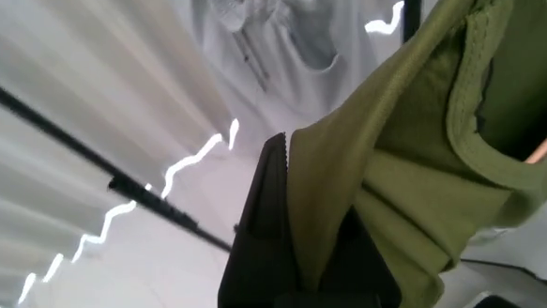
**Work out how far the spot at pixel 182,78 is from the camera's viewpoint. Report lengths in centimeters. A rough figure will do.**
125 centimeters

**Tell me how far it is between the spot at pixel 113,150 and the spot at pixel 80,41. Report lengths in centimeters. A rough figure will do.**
47 centimeters

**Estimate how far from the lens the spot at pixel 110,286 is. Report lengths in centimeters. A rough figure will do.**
132 centimeters

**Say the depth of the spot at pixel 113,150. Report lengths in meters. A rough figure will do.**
1.28 meters

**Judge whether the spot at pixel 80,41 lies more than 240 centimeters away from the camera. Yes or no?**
no

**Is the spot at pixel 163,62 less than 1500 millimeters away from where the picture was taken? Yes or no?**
yes

